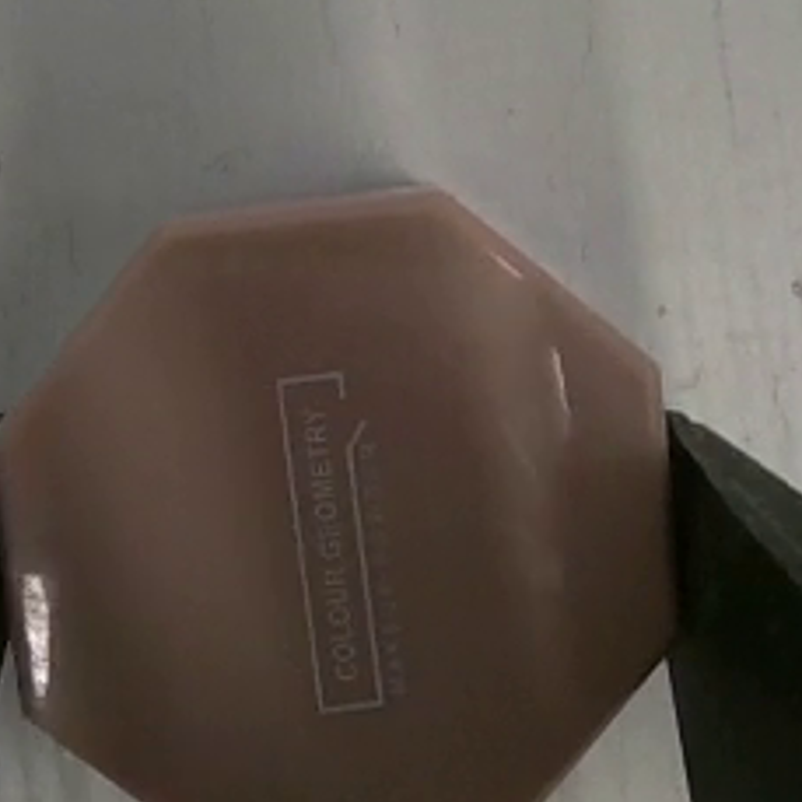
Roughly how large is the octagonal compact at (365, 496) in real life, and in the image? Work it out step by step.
True size ≈ 6.1 cm
Endpoints: (128, 791), (544, 276)
Size in the image = √((544 − 128)² + (791 − 276)²) = 662 px
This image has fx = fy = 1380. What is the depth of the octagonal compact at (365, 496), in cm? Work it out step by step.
Depth = focal length × true size / size in the image = 1380 × 6.1 / 662 = 12.7 cm
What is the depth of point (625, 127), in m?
0.152
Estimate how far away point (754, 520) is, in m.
0.114
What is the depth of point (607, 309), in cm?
15.4
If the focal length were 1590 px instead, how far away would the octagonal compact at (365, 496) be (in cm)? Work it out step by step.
Depth = focal length × true size / size in the image = 1590 × 6.1 / 662 = 14.7 cm
